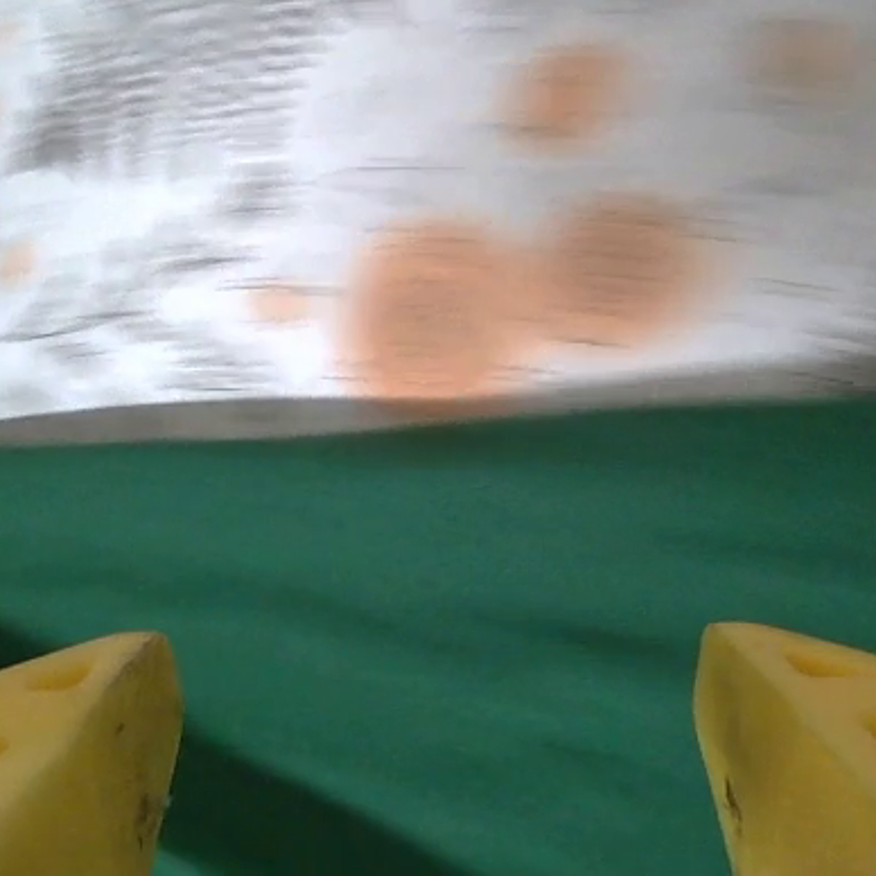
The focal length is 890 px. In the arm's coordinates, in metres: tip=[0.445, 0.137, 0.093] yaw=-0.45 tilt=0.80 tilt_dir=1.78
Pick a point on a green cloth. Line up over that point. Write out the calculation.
Green cloth: at (432, 628)
Spot straight below the gripper: (665, 587)
Error right in the image ~ -0.050 m
Error up in the image ~ -0.011 m
Image right, in the arm's axes = (cos(yaw), sin(yaw)) = (cos(-0.45), sin(-0.45)) = (0.900, -0.435)
Image up, in the arm's axes = (-sin(yaw), cos(yaw)) = (0.435, 0.900)
Move = error right * image right + error up * image up = -0.050 * (0.900, -0.435) + (-0.011) * (0.435, 0.900) = (-0.050, 0.012) m
Goal = tip + move = (0.445, 0.137) + (-0.050, 0.012) = (0.395, 0.149) m
Length of the move = sqrt((-0.050)**2 + 0.012**2) = 0.051 m
Lined up before the move (within 0.02 m)? 0.051 >= 0.02, so no
